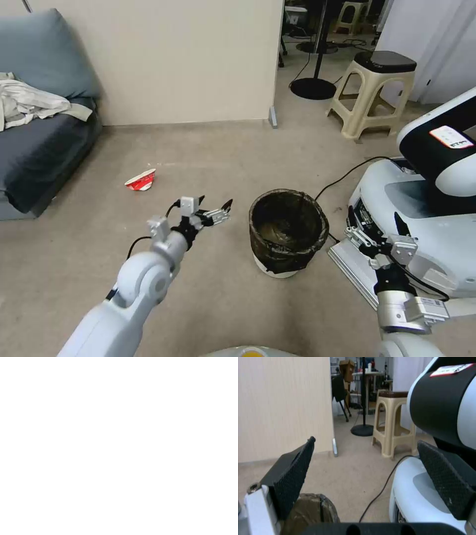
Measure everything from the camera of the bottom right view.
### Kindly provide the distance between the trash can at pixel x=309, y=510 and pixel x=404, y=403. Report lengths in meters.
It's about 0.998 m.

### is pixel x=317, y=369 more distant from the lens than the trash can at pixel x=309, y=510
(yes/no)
Yes

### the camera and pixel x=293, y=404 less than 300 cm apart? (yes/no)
Yes

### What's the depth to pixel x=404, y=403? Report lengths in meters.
It's roughly 1.069 m from the lens.

